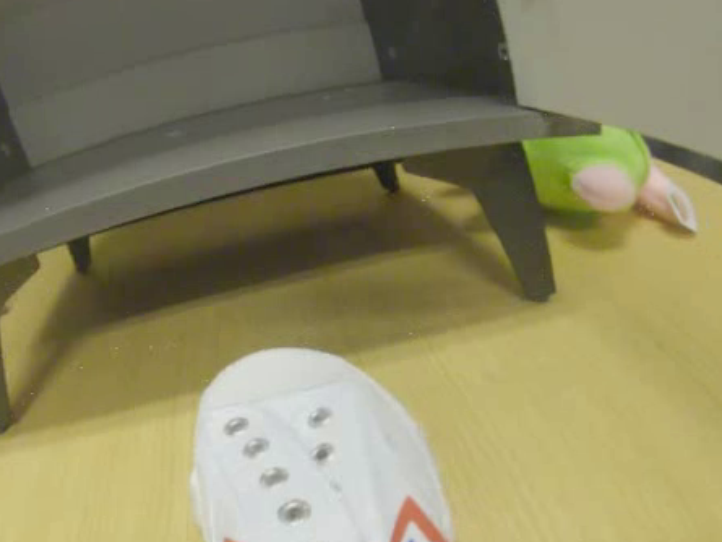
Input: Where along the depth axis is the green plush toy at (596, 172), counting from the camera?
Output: Estimated at 39.9 cm.
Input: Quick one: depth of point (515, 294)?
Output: 37.2 cm, roughly.
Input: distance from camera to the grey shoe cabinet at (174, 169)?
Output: The camera is 23.7 cm from the grey shoe cabinet at (174, 169).
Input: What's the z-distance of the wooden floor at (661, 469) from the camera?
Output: 20.9 cm or so.
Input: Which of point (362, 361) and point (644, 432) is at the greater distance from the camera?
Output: My answer is point (362, 361).
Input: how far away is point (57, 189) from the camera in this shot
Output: Maybe 27.0 cm.
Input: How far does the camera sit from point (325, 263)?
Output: Maybe 44.6 cm.
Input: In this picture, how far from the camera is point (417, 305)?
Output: Approximately 36.9 cm.
